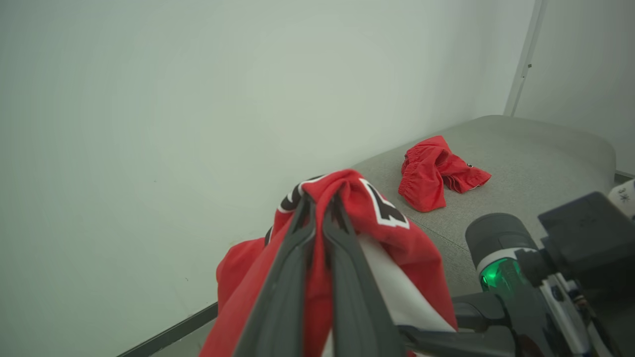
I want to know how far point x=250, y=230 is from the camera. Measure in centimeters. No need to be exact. 64 cm.
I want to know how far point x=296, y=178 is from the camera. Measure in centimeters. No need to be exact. 67 cm.
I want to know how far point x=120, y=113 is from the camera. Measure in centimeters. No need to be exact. 37 cm.
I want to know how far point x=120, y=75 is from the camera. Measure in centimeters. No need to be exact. 35 cm.
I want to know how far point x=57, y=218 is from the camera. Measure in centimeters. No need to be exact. 36 cm.
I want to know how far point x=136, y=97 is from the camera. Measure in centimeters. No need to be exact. 37 cm.
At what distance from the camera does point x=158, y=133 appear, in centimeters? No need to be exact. 41 cm.
